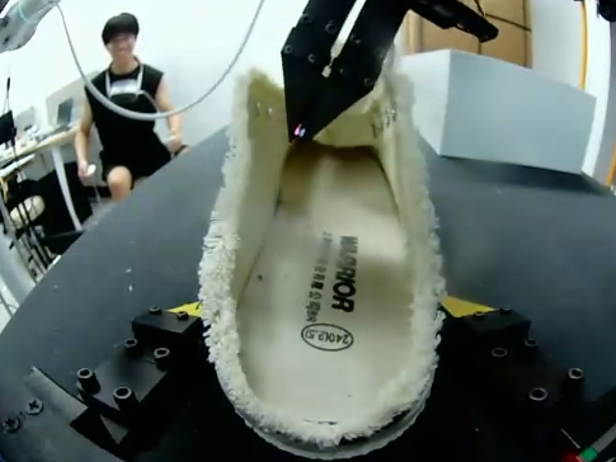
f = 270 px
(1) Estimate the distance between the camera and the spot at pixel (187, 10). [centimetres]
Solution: Close to 113.8 cm.
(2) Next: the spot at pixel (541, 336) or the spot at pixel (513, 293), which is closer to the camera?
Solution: The spot at pixel (541, 336) is closest.
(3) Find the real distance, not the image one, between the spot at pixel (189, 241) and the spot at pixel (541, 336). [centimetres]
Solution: It comes to 22.1 cm.
